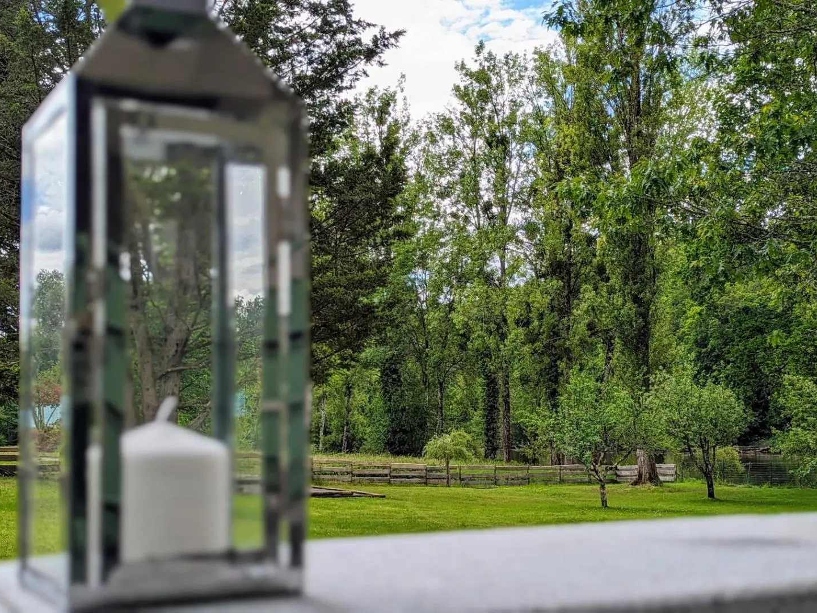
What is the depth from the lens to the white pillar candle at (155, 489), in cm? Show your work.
Edge pixels: (169, 395), (167, 556)
Physical span across the line of sight: about 12.1 cm
Span in pixels = sqrt((169 - 167)^2 + (556 - 395)^2) = 161 px
Focal length: about 850 px
Depth = focal length * physical span / span in pixels = 850 * 12.1 / 161 = 63.9 cm
